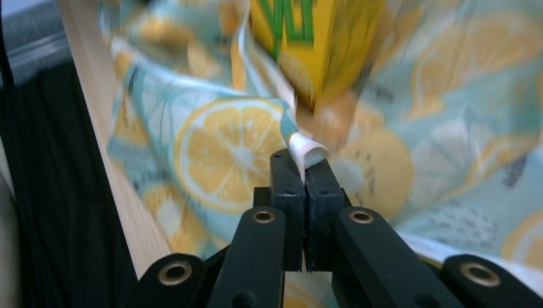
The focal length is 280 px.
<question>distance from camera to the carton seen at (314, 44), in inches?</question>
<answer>Approximately 5.4 in</answer>
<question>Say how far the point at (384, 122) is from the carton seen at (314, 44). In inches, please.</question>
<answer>Approximately 2.9 in</answer>
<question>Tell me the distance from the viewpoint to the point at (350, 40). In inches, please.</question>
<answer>Approximately 5.6 in</answer>
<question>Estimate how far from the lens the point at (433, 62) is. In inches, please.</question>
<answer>Approximately 7.5 in</answer>
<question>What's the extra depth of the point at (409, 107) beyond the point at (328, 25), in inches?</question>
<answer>Approximately 2.3 in</answer>
